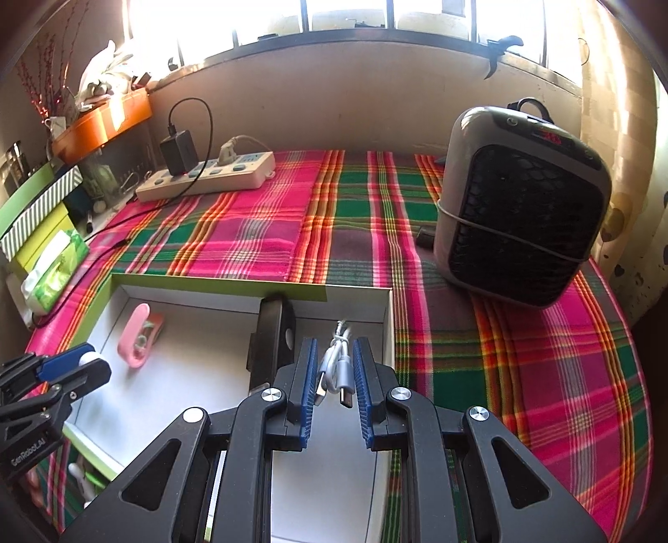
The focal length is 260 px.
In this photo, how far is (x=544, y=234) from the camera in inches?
4.47

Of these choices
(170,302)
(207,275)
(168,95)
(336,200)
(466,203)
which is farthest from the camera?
(168,95)

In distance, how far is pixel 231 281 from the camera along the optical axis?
6.08 inches

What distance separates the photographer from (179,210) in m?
0.30

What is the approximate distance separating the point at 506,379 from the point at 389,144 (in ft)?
1.31

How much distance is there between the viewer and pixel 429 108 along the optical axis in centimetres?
33.0

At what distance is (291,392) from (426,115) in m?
0.44

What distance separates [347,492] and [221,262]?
20.4 cm

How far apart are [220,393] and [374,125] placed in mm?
432

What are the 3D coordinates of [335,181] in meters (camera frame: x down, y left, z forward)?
(-0.128, -0.004, 0.314)

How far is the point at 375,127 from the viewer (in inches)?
14.83

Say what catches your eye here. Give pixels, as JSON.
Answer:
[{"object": "bundled white USB cable", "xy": [334, 364]}]

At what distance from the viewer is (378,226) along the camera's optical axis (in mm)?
243

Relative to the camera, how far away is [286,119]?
0.39 meters

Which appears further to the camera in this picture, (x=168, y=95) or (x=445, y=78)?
(x=168, y=95)

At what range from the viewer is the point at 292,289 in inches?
5.98

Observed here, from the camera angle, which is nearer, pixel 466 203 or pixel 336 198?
pixel 466 203

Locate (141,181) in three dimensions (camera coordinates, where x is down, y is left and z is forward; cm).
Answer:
(-22.3, 43.2, 43.2)
